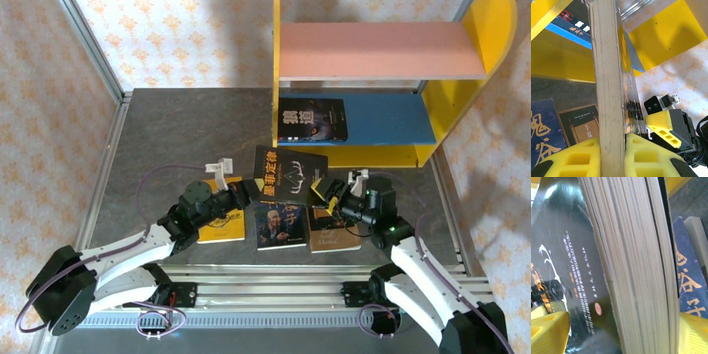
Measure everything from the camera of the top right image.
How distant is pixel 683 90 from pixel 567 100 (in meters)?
0.530

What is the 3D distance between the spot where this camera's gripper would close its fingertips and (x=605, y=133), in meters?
0.030

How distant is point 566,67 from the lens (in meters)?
0.392

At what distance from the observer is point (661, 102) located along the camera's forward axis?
0.308 meters

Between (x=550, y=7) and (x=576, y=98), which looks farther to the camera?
(x=576, y=98)

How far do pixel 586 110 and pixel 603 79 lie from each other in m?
0.326

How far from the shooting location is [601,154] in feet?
0.218

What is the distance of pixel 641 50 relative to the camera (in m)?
0.639

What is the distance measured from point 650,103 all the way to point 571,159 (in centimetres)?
26.7

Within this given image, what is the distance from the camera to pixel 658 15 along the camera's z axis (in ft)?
2.009

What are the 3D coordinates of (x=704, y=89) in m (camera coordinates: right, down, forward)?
(0.369, 0.002, 0.642)

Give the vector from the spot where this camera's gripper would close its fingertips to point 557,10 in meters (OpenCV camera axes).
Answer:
(-0.074, -0.131, 0.081)

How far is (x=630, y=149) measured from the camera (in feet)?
0.234

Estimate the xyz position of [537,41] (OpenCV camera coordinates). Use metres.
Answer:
(-0.196, -0.113, 0.339)

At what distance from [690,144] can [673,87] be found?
20.18 inches

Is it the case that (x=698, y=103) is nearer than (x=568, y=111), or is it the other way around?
(x=568, y=111)

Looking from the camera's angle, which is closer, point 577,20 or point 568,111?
point 577,20

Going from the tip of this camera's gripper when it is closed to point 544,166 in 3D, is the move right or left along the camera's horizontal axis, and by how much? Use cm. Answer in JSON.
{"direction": "left", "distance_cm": 2.8}

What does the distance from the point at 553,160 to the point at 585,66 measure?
0.439 metres

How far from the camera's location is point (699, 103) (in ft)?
2.124

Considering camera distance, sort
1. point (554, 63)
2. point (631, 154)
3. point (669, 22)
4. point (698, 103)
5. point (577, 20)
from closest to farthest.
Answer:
point (631, 154)
point (577, 20)
point (554, 63)
point (669, 22)
point (698, 103)

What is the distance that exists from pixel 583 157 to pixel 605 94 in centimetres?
3.3

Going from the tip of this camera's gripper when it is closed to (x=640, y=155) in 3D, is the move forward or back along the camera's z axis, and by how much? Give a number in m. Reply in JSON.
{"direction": "back", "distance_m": 0.024}

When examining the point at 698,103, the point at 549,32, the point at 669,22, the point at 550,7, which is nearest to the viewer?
the point at 550,7

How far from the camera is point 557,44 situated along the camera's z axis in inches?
15.75

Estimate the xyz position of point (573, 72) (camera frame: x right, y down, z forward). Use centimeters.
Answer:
(-13.3, -4.7, 41.0)

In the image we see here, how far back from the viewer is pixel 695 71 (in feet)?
2.157
